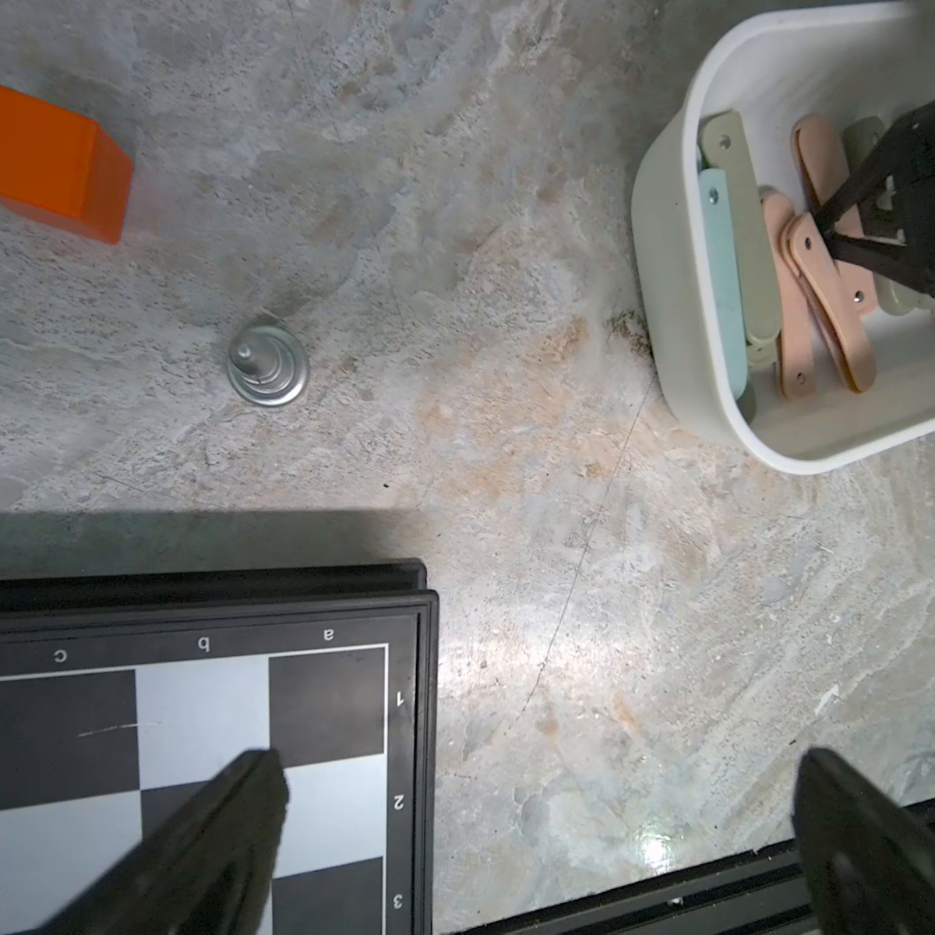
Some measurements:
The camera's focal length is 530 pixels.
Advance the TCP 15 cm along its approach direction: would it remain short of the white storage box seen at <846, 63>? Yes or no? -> yes
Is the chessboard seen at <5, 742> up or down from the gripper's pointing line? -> down
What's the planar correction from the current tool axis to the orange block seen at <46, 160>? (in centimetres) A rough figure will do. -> 15 left, 10 up
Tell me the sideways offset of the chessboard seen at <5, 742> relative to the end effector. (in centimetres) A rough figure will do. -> 16 left
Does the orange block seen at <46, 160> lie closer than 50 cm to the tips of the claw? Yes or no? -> yes
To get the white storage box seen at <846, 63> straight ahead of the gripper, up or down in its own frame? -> up
